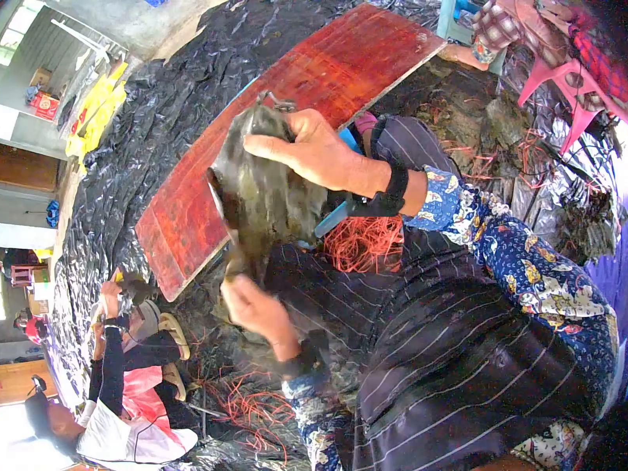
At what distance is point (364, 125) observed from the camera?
30.85 inches

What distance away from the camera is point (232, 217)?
29.4 centimetres

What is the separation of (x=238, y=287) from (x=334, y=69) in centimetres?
45.3

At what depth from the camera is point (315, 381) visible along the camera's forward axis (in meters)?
0.35

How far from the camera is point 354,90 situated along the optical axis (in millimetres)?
399

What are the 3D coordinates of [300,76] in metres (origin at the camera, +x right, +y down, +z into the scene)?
(-0.023, -0.335, 0.431)

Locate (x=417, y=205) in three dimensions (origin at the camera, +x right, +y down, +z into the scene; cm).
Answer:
(12.0, -3.4, 26.0)

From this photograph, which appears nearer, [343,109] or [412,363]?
[412,363]

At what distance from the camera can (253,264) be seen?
37.0cm

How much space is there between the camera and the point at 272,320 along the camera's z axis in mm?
341

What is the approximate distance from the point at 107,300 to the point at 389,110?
4.114 feet

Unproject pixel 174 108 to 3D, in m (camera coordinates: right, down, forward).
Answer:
(-0.812, -0.761, 1.109)

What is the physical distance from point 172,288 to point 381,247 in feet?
2.12

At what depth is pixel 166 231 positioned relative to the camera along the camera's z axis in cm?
49.8

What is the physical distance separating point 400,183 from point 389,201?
0.03 m

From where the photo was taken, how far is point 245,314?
324mm

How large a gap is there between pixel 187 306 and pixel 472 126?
1.48 metres

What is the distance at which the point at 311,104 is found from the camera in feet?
1.37

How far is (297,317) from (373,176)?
30.2 centimetres
